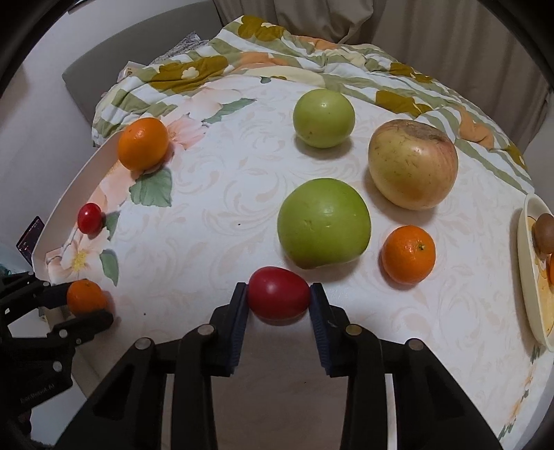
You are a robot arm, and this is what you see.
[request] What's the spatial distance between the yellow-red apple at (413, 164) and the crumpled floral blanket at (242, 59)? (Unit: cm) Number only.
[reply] 86.4
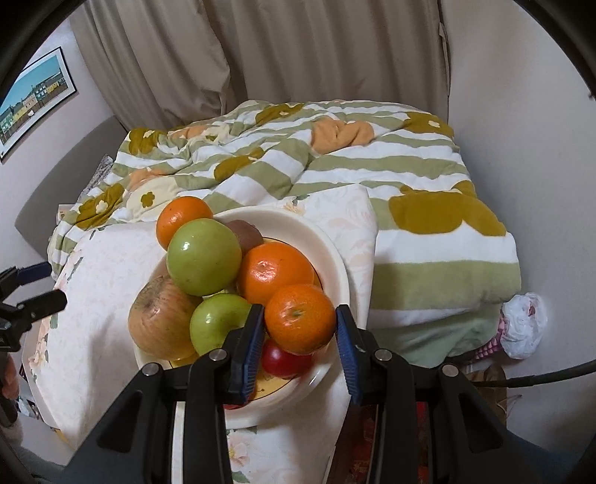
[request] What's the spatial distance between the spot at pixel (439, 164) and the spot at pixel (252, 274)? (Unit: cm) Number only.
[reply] 60.6
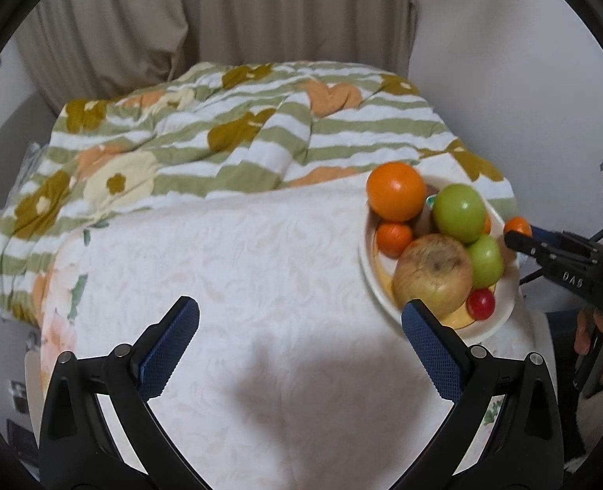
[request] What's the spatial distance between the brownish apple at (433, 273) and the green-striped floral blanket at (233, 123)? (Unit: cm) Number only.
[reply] 63.4
